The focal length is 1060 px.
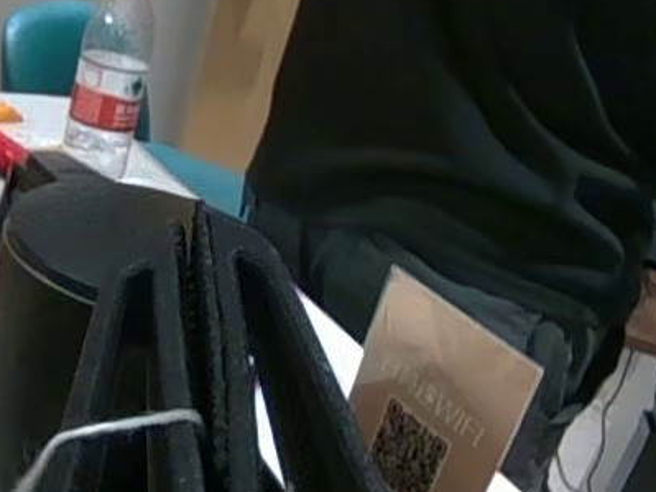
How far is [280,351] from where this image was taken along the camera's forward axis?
0.360ft

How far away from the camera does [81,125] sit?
38.34 inches

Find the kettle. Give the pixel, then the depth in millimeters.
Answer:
(36,356), 394 millimeters

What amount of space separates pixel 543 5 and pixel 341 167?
7.31 inches

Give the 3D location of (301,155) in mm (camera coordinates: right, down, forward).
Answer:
(-25, -75, 892)

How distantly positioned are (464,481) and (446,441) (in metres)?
0.020

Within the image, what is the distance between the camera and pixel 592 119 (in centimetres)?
80.3

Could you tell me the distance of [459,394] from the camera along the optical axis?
0.507 m

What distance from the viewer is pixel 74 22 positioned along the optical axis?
165.3 centimetres

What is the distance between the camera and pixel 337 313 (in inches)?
33.65

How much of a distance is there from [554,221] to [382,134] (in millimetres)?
142

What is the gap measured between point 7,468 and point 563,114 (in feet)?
1.714

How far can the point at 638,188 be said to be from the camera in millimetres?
837

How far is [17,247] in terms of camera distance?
1.319 feet

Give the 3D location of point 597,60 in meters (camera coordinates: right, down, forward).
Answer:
(0.182, -0.130, 0.802)
